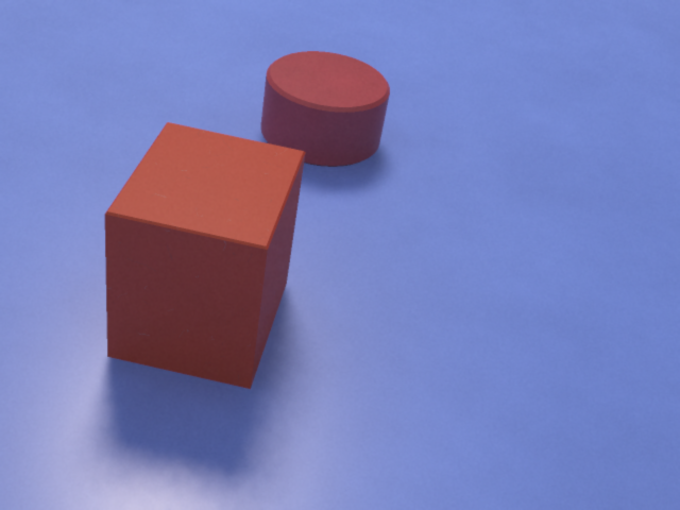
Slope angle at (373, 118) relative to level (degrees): 90
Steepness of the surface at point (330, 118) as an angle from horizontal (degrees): 90
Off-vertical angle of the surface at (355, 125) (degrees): 0
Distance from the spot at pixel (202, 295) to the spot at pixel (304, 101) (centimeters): 12
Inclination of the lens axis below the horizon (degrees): 37
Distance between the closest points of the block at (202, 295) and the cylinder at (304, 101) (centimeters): 7
